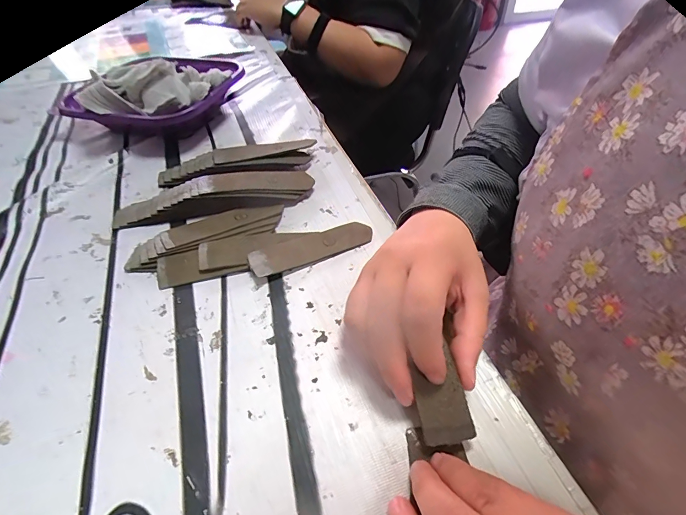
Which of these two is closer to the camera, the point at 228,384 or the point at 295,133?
the point at 228,384

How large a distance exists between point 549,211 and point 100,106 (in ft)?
1.440

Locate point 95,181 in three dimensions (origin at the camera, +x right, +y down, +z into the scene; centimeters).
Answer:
(-25.9, -8.0, 39.8)

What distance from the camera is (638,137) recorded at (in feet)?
0.580

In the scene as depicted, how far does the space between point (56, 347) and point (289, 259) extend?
0.173m

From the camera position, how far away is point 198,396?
241mm

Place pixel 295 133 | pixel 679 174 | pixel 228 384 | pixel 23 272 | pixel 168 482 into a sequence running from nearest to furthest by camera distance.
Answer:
pixel 679 174, pixel 168 482, pixel 228 384, pixel 23 272, pixel 295 133

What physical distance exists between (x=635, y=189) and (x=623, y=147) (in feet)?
0.076

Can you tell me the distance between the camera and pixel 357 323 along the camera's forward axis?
22.6cm

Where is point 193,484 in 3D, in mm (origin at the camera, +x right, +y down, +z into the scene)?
(-80, 121, 203)

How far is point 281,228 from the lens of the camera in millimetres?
344

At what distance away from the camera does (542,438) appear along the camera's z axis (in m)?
0.217

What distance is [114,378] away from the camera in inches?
9.74

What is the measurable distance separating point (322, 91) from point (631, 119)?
23.28 inches

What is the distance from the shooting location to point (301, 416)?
228 millimetres

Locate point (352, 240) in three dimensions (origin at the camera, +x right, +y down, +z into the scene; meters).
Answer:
(0.008, -0.015, 0.331)

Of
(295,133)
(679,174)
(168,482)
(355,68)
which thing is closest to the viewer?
(679,174)

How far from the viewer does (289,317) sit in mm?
279

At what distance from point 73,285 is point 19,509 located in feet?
0.521

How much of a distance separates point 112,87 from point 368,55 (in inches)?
16.76

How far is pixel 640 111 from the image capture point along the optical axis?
179mm

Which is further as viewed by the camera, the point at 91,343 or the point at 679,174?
the point at 91,343
